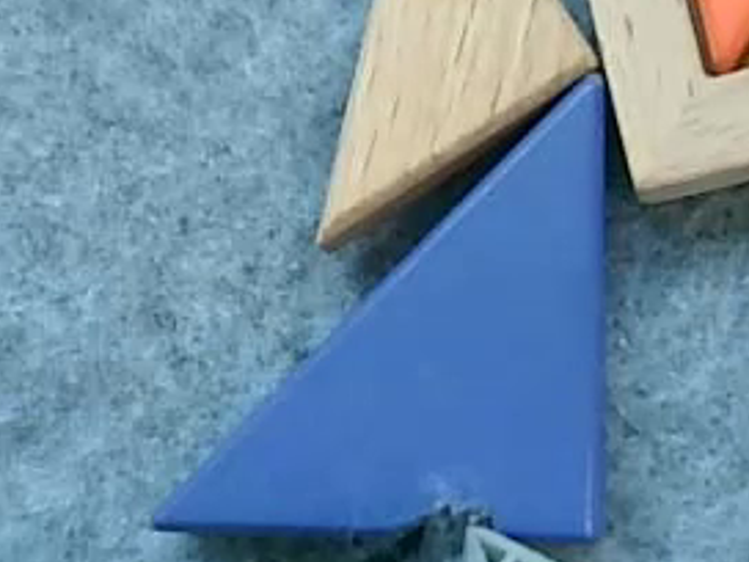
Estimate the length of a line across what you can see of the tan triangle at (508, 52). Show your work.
Real size ≈ 2.3 cm
Opposite edges: (370, 20), (584, 71)
Apparent size = √((584 − 370)² + (71 − 20)²) = 220 px
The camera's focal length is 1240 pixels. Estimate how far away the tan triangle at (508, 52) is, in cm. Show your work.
Depth = focal length × real size ÷ apparent size = 1240 × 2.3 ÷ 220 = 13.0 cm
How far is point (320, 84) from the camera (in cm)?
13.6
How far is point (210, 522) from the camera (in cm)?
12.5
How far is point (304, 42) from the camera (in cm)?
13.6
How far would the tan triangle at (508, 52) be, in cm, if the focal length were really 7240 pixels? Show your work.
Depth = focal length × real size ÷ apparent size = 7240 × 2.3 ÷ 220 = 75.7 cm
